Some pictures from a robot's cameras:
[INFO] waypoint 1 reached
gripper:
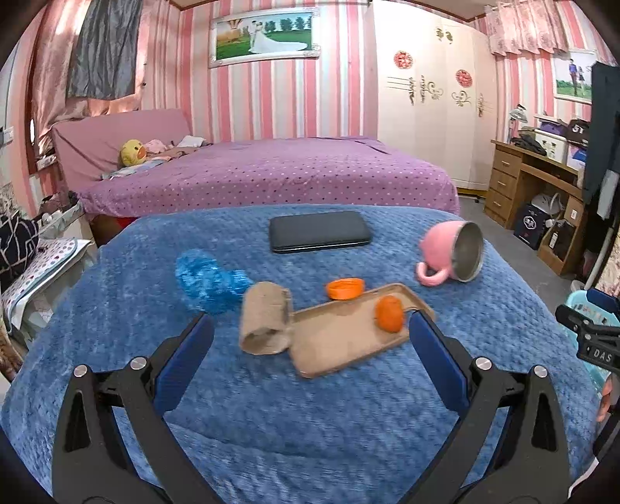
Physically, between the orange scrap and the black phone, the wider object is the black phone.
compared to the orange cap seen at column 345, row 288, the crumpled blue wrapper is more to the left in this shot.
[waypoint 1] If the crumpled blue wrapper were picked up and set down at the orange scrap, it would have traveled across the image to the right.
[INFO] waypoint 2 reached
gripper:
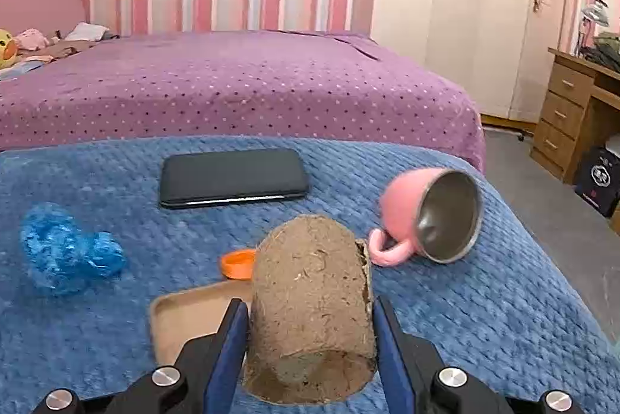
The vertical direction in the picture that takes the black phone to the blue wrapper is down.
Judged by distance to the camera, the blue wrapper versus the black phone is closer.
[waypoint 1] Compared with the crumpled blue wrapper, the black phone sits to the right in the photo.
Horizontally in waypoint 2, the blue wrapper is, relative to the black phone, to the left.
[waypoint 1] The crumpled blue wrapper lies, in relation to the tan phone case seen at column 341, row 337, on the left side of it in the image.
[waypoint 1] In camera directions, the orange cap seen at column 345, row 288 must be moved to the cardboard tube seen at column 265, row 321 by 7.3 cm to the left, 1.6 cm down and 6.7 cm back.
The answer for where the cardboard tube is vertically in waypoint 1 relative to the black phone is down.
